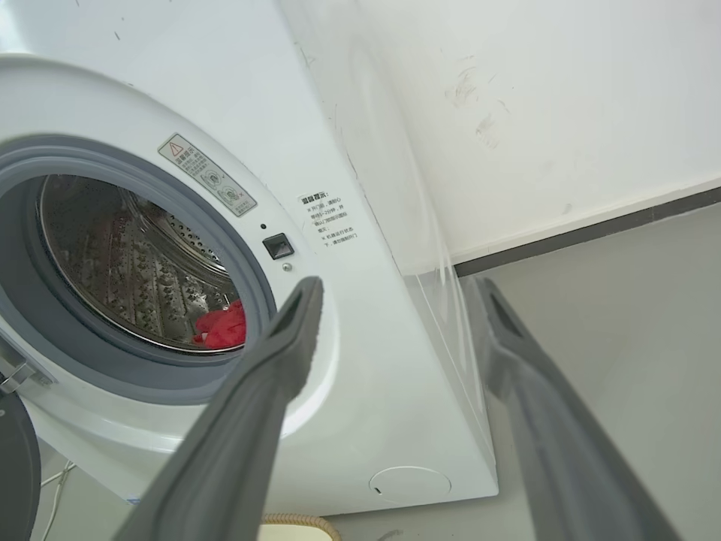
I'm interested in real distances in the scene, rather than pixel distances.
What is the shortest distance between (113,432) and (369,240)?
1.624 feet

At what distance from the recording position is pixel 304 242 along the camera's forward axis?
339 millimetres

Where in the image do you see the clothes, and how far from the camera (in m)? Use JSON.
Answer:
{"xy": [223, 330], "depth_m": 0.603}

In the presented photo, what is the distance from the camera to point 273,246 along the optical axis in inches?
13.68

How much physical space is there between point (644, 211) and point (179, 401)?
103.8 centimetres

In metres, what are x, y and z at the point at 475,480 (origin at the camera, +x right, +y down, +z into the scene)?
(0.158, 0.291, 0.498)

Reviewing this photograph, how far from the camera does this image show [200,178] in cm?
32.0

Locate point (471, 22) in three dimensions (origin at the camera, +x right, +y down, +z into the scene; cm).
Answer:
(21.8, -49.2, 69.9)

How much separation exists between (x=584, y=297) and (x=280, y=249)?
707mm

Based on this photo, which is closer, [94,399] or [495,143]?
[94,399]

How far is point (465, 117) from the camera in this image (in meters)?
0.800

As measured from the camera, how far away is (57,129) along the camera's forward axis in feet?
1.026

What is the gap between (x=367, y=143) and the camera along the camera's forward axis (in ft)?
1.164

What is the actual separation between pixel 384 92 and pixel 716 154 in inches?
30.66

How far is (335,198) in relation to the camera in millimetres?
293

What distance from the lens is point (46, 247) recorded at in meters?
0.494

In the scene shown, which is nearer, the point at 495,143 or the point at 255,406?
the point at 255,406

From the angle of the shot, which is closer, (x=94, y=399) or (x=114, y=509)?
(x=94, y=399)
